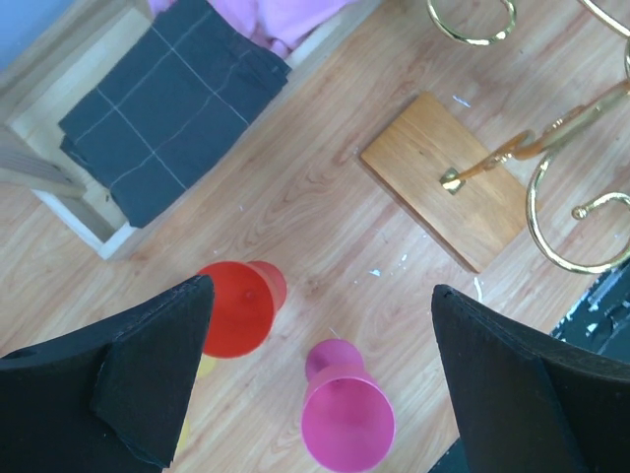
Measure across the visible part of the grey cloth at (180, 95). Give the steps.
Physical size ~ 23.5 cm
Opposite edges: (101, 182), (238, 33)
Size in pixels = sqrt((238 - 101)**2 + (182 - 33)**2) = 202 px
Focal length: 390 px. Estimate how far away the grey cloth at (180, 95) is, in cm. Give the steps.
Distance = focal length * physical size / size in pixels = 390 * 23.5 / 202 = 45.4 cm
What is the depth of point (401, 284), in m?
0.501
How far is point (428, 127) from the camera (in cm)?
48.7
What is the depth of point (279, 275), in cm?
48.1
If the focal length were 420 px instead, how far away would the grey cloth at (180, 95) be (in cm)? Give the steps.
Distance = focal length * physical size / size in pixels = 420 * 23.5 / 202 = 48.9 cm
